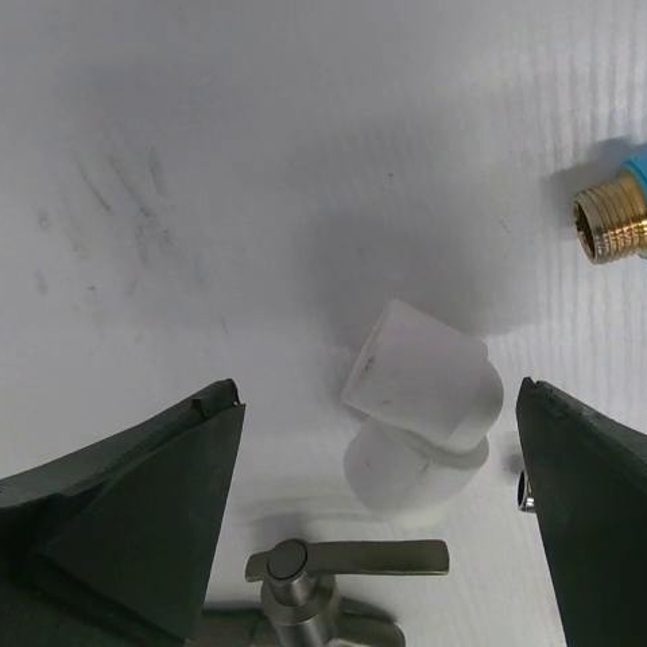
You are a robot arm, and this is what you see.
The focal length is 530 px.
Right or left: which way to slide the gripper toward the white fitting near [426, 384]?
right

